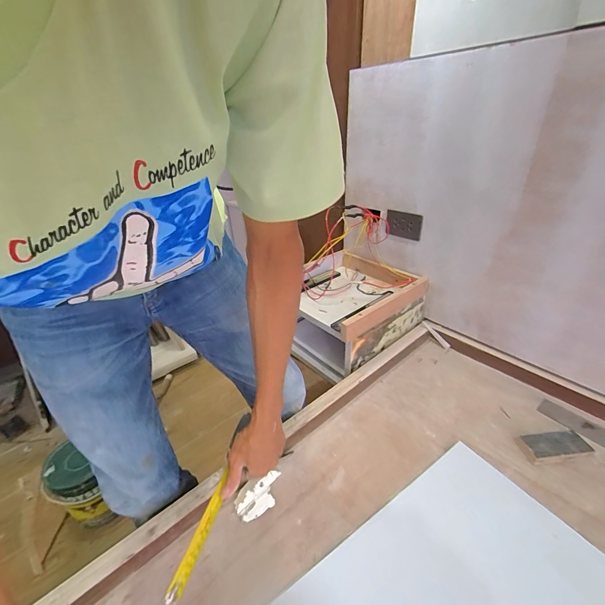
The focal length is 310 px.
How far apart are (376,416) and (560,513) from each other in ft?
1.156

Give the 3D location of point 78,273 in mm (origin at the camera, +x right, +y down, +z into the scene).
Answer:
(-164, -21, 228)

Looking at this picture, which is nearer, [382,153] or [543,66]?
[543,66]

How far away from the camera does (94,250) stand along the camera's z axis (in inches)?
8.79

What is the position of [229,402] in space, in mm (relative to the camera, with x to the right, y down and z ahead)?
(-301, 413, 1285)

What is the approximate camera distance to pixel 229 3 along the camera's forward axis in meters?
0.172

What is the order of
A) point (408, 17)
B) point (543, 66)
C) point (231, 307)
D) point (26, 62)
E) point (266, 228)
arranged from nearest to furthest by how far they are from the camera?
point (26, 62) < point (266, 228) < point (231, 307) < point (543, 66) < point (408, 17)

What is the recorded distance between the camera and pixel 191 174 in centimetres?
22.9

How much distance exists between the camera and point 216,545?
51.6cm

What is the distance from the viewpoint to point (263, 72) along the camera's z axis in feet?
0.704

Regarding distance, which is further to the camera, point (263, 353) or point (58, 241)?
point (263, 353)

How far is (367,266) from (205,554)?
852 millimetres

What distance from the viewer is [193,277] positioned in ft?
1.576

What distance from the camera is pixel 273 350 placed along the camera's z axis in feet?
1.380

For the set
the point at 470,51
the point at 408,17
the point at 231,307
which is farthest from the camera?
the point at 408,17

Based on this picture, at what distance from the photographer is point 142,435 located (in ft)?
1.583

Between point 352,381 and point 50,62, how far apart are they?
750 mm

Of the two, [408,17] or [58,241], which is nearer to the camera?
[58,241]

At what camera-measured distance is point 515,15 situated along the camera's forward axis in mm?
686

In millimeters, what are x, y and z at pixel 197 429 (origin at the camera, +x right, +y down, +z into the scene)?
(-411, 497, 1222)

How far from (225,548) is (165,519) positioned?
0.360 feet

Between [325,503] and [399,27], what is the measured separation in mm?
1118

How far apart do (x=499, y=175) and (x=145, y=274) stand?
0.811 m
